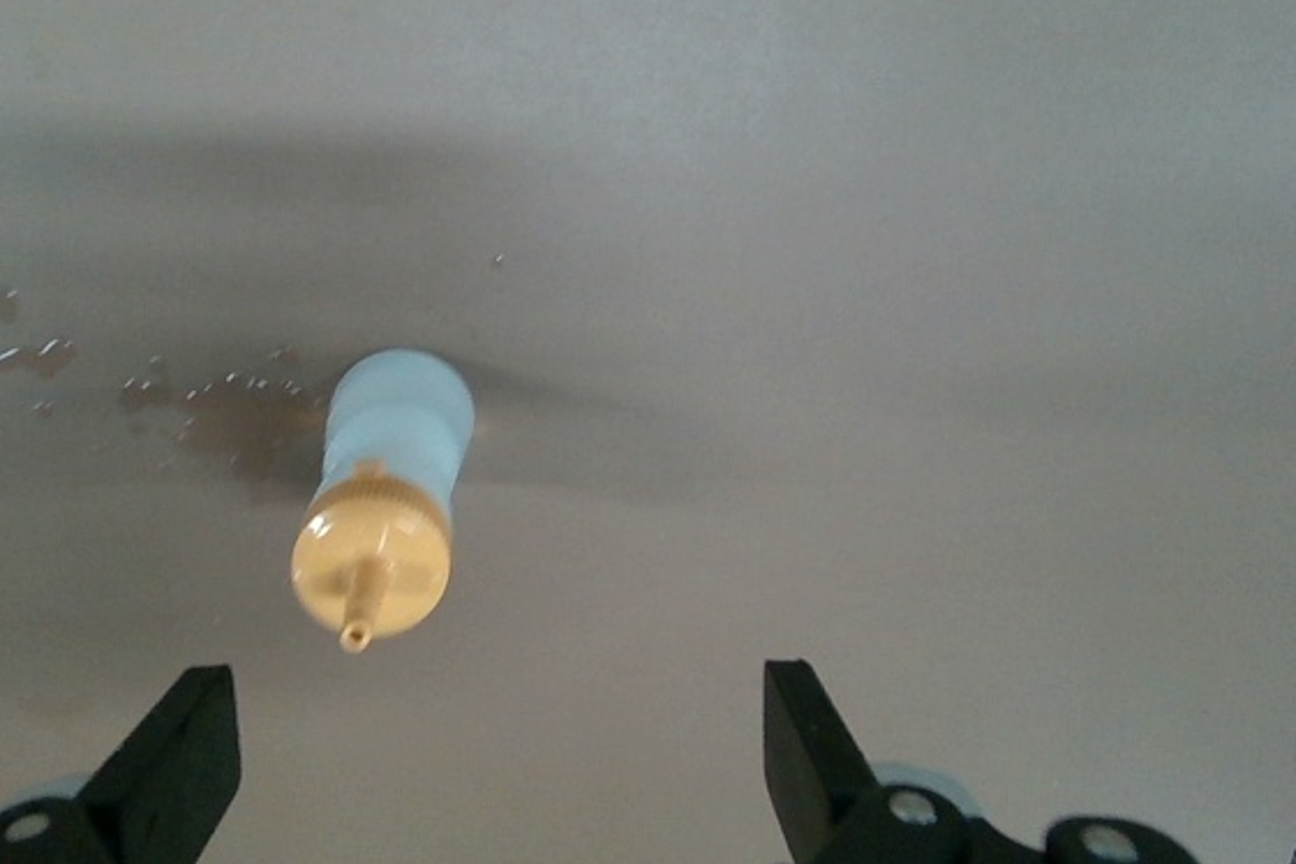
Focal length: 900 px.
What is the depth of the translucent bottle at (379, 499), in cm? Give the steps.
Real size ≈ 4.8 cm
Opposite edges: (320, 485), (450, 517)
Size in pixels = √((450 - 320)² + (517 - 485)²) = 134 px
Distance from the camera = focal length · real size / size in pixels = 900 · 4.8 / 134 = 32.2 cm
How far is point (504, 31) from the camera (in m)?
0.414
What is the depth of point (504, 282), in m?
0.445
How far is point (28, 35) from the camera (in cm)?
39.3
